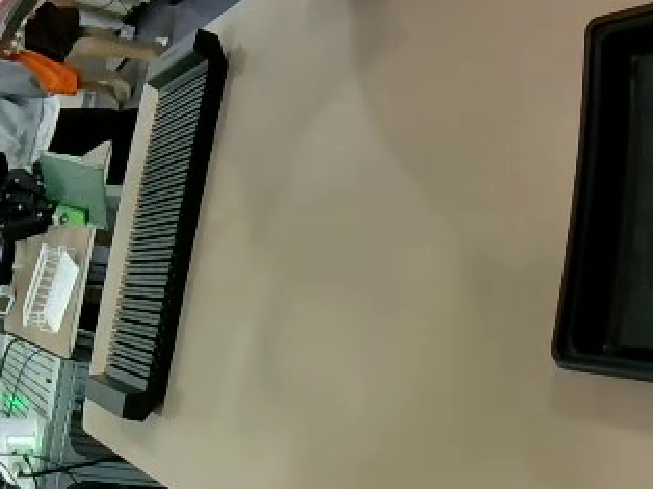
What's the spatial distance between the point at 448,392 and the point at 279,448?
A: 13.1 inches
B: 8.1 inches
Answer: B
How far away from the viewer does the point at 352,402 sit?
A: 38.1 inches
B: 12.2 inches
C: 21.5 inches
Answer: C
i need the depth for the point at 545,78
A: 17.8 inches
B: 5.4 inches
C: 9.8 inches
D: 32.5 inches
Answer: A
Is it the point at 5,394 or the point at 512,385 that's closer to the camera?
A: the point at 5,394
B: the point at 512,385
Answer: B
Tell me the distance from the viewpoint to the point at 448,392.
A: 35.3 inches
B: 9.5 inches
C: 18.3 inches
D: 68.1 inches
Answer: C
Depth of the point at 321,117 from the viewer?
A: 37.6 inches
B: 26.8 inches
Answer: B
